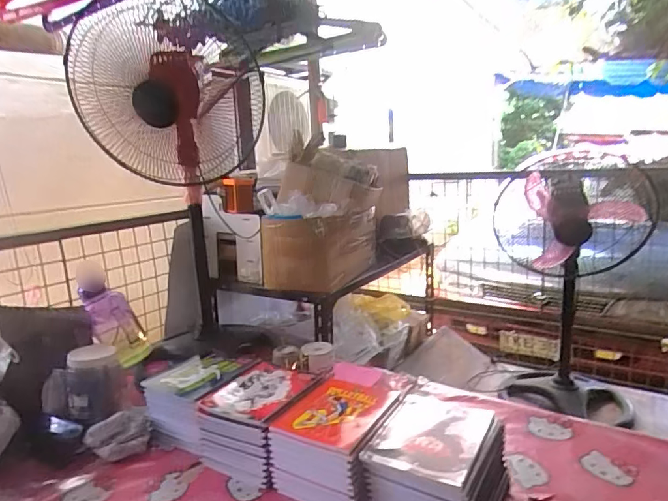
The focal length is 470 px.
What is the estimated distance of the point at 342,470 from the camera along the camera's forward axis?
27.70 inches

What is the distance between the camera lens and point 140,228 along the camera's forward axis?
1.372 meters

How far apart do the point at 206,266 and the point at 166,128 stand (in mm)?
608

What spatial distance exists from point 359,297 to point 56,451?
3.561ft

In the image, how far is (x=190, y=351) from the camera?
49.30 inches

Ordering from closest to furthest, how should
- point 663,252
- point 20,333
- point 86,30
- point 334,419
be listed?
point 334,419, point 20,333, point 86,30, point 663,252

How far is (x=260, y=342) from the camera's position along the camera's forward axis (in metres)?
1.319

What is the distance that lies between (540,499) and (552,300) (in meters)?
1.970

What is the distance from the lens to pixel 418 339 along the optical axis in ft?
6.165

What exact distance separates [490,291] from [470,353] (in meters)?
0.795

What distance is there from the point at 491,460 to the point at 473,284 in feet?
6.599

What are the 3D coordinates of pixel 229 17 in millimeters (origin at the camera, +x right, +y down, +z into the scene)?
(-295, -658, 1312)

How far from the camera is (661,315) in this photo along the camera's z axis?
228.0 centimetres

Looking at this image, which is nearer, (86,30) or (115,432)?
(115,432)

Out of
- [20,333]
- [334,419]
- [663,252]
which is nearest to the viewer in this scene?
[334,419]

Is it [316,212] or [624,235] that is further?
[624,235]

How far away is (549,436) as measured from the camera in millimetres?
885

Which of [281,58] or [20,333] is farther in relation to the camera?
[281,58]

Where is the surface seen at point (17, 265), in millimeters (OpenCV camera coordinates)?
(-748, 35, 1080)

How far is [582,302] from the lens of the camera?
237.3 cm

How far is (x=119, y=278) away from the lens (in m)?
1.319

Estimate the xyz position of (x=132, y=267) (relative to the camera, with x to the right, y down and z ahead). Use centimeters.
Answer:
(-59.2, 5.1, 135.0)

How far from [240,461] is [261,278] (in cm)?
69.2
